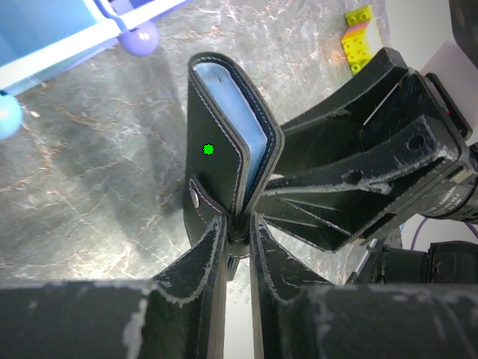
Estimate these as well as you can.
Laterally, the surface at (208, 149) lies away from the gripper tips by 13 millimeters to the left.
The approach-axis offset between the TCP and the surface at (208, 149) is 18 millimeters.
